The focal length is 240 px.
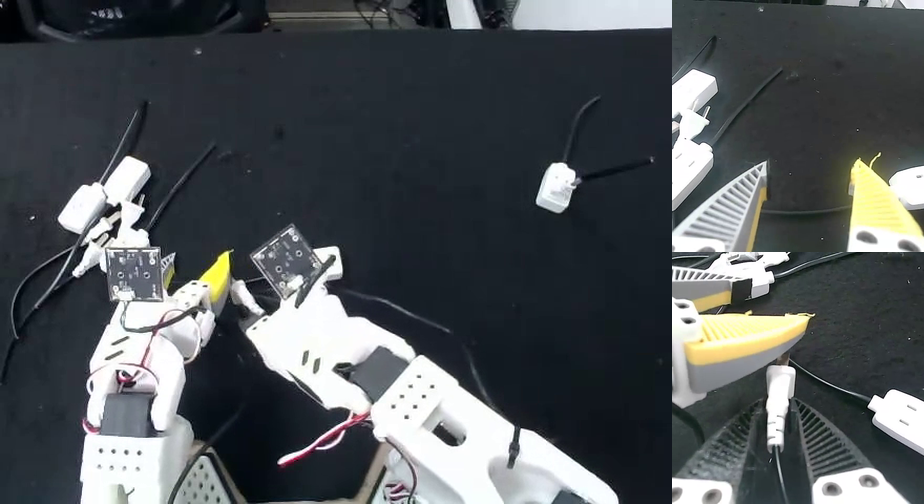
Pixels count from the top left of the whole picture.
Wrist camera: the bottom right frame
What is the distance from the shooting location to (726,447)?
0.09 m

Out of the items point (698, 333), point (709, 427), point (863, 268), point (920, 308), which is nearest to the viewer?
point (698, 333)

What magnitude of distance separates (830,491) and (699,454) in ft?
0.16

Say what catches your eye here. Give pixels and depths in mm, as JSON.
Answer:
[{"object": "white outlet block", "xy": [915, 422], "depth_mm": 159}, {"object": "white two-prong plug", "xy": [778, 394], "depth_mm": 128}]

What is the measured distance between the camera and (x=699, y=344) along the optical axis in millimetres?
79

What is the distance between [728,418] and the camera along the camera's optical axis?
19.3cm

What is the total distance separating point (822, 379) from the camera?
197 mm

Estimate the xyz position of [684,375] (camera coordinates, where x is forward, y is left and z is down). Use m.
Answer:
(0.083, 0.039, -0.001)

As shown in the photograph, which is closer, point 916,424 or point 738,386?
point 916,424

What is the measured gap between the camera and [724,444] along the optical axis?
0.309 feet

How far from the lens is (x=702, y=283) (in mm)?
137

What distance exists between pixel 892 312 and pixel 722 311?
0.524 feet

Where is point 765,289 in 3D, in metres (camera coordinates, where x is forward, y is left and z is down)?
(0.228, 0.031, -0.086)

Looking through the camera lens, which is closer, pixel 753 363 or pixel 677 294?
pixel 753 363

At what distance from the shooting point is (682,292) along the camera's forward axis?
130mm

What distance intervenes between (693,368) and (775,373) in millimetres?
58

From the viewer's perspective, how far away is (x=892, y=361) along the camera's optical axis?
19.7 centimetres

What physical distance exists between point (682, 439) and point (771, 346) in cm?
14.0
